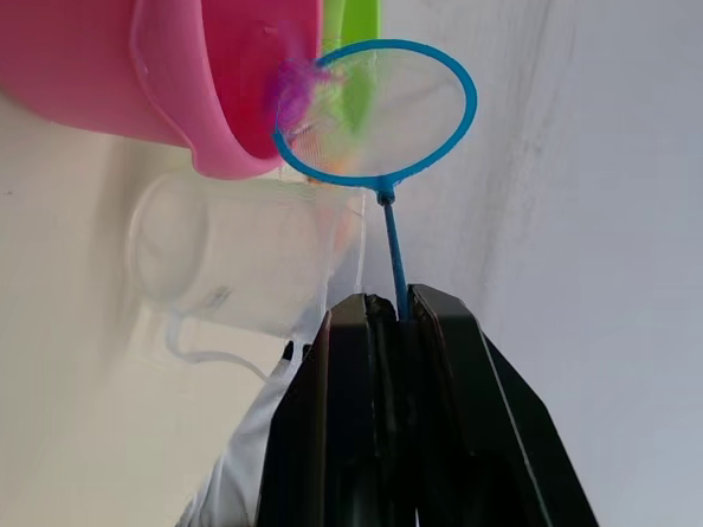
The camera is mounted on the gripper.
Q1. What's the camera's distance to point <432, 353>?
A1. 6.8 cm.

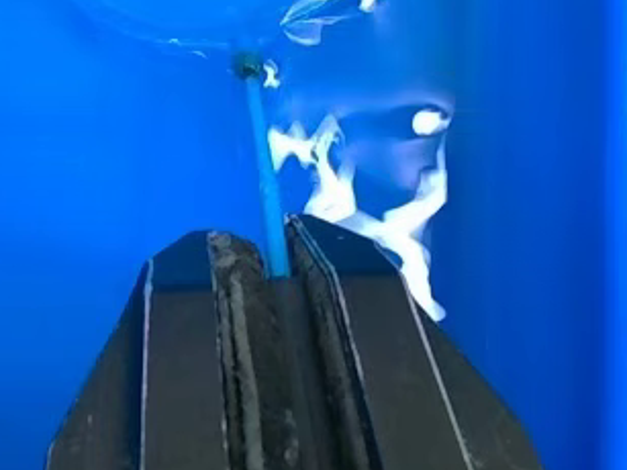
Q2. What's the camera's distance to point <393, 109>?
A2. 14.7 cm.

